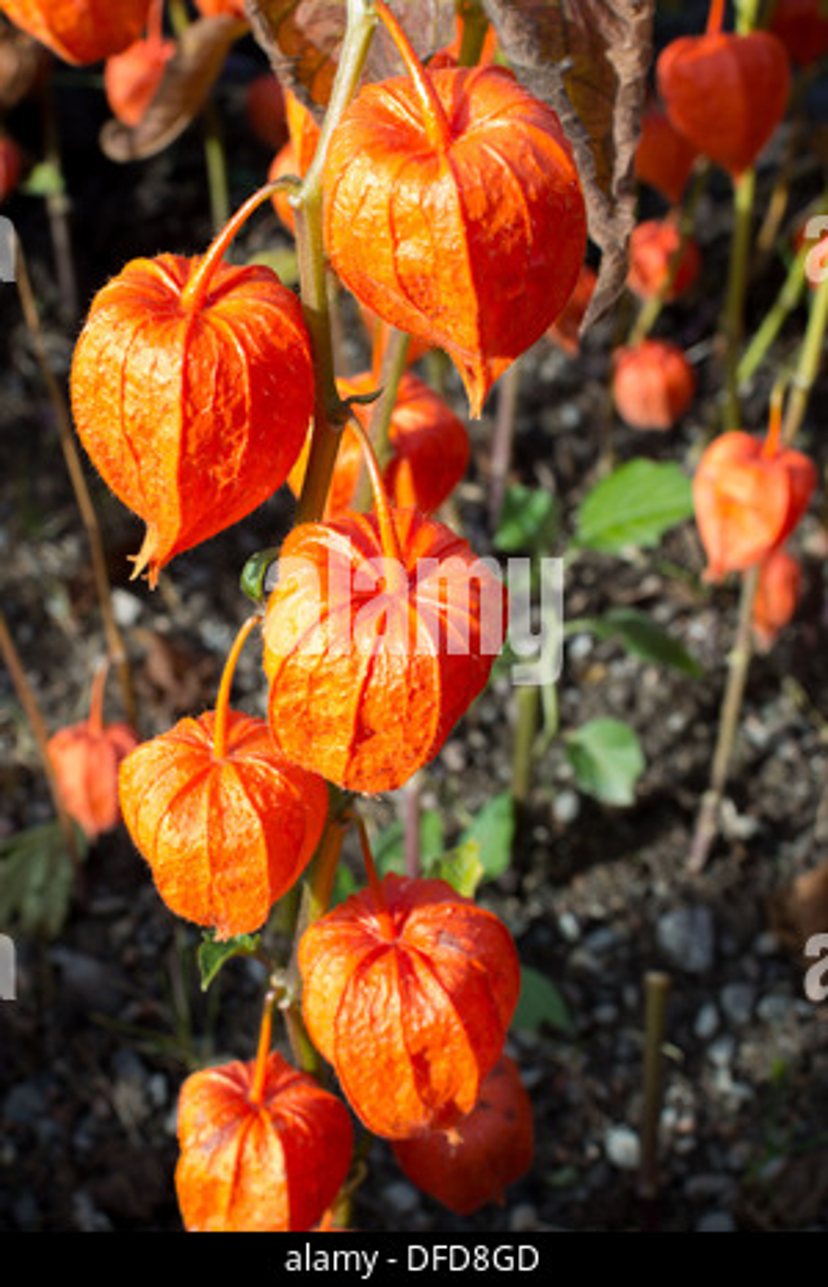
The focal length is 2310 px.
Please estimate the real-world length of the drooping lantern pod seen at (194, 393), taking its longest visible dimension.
7.4 cm.
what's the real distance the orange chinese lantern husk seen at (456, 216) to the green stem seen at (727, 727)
34.1 cm.
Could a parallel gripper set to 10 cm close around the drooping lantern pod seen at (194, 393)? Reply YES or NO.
YES.
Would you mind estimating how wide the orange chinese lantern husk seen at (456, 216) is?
4.6 cm.
